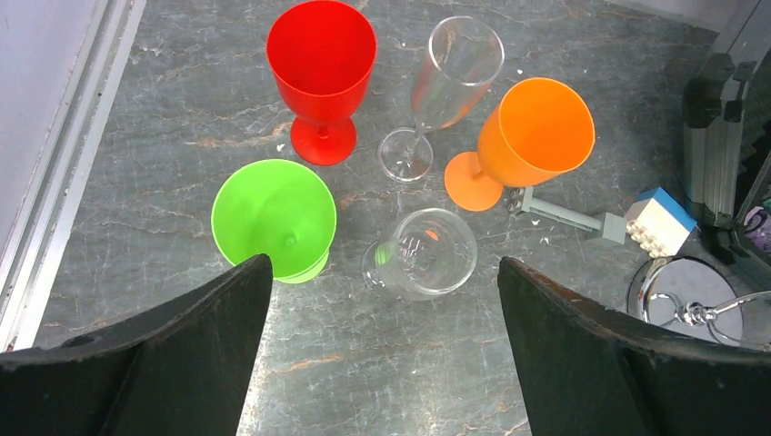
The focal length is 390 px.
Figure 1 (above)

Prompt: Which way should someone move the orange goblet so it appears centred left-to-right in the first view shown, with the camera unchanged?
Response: left

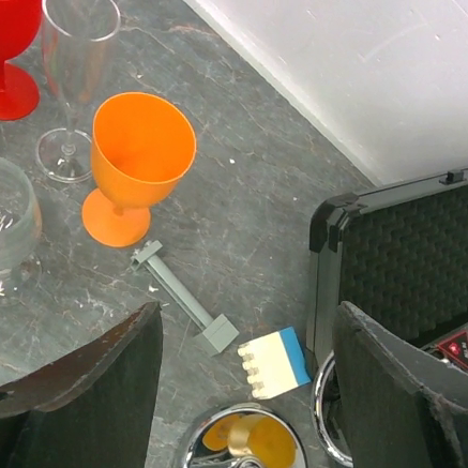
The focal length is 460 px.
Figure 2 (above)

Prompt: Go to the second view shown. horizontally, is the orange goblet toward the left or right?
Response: left

